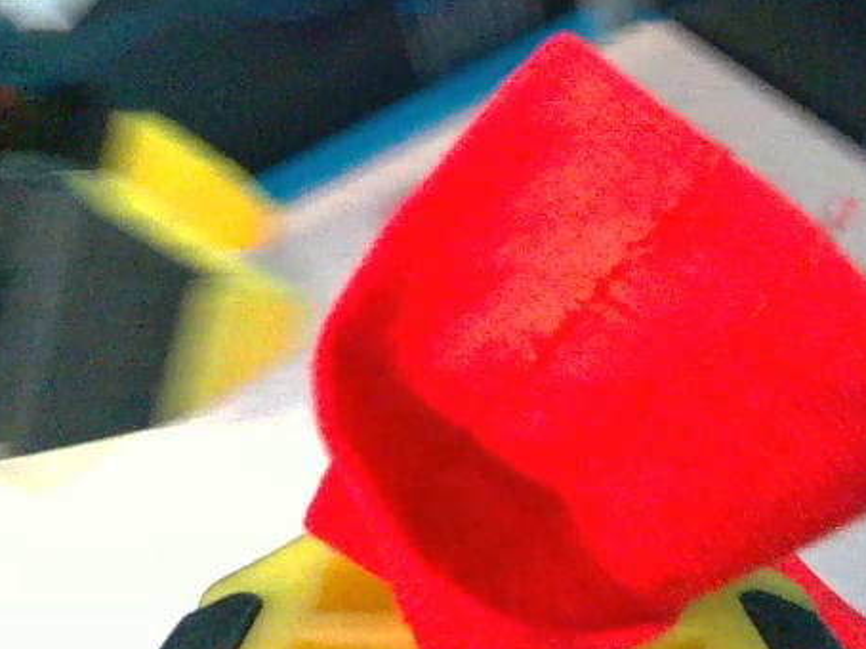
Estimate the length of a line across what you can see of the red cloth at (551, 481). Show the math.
Real span ≈ 4.4 cm
Opposite edges: (410, 622), (813, 223)
Apparent span = √((813 − 410)² + (622 − 223)²) = 567 px
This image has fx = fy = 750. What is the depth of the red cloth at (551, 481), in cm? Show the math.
Depth = focal length × real span ÷ apparent span = 750 × 4.4 ÷ 567 = 5.8 cm
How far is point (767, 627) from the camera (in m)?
0.058
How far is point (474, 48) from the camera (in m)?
0.741
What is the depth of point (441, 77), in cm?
74.3
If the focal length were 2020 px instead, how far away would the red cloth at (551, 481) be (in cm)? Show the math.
Depth = focal length × real span ÷ apparent span = 2020 × 4.4 ÷ 567 = 15.7 cm
